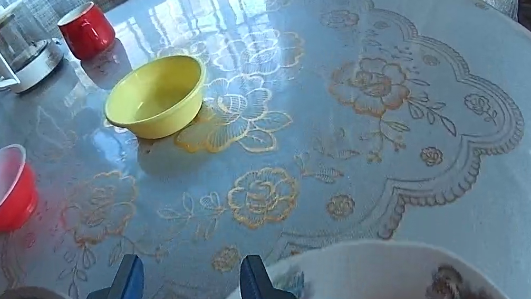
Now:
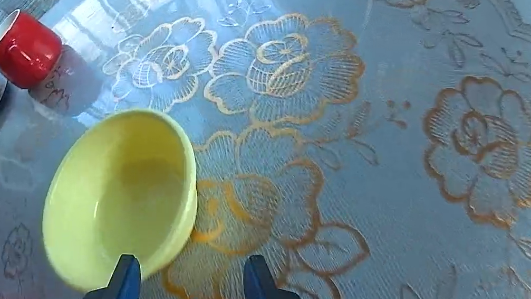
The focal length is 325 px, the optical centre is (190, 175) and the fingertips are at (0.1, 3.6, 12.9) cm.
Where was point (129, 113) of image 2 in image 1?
[171, 57]
